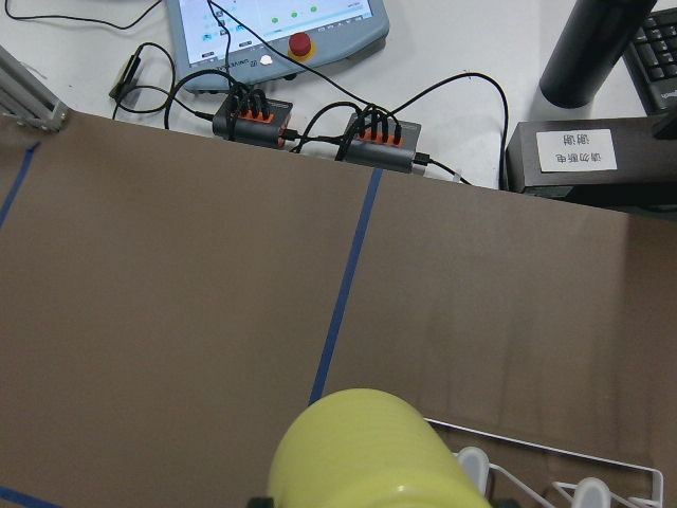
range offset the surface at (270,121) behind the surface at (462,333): 17.3 centimetres.
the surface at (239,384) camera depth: 46.7 centimetres.
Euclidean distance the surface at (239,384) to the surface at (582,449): 31.1 centimetres.
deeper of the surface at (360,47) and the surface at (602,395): The surface at (360,47).
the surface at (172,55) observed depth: 71.5 centimetres.
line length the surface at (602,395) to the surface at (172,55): 69.2 centimetres.
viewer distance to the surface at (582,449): 42.1 centimetres.
